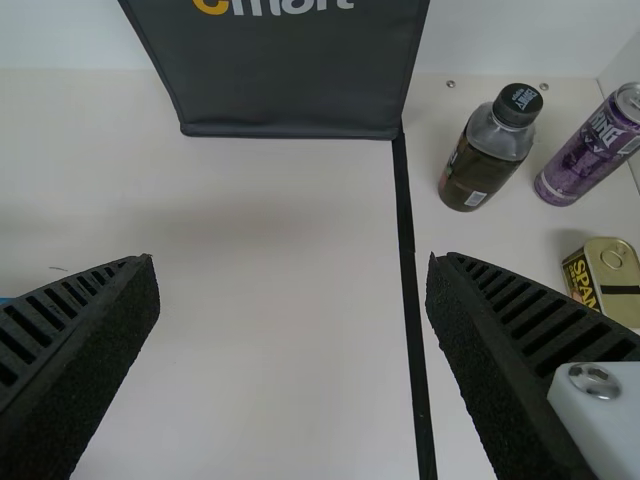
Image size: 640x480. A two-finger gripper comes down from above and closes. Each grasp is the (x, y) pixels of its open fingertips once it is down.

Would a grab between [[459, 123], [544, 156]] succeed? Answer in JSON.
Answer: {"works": false, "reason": "slips"}

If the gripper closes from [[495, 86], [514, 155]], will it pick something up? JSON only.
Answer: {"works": true}

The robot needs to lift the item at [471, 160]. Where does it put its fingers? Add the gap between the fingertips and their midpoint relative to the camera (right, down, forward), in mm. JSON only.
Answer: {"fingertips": [[465, 109], [546, 143]], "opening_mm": 82, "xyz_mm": [179, -110, 379]}

